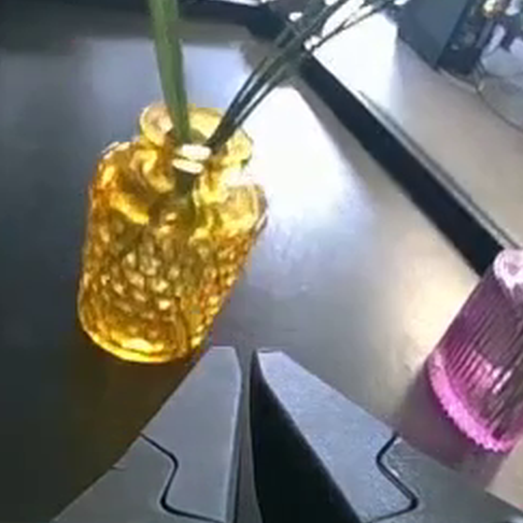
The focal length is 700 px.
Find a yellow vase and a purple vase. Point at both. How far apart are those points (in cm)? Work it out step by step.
Yellow vase: at (179, 205), depth ≈ 25.9 cm
Purple vase: at (519, 345), depth ≈ 29.7 cm
Offset across the image ≈ 15.5 cm
Depth offset = 29.7 - 25.9 = 3.8 cm
Distance = sqrt(offset across the image^2 + depth offset^2) = sqrt(15.5^2 + 3.8^2) = 16.0 cm
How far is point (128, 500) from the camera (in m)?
0.06
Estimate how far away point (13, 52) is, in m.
0.50
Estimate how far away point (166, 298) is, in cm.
28.1
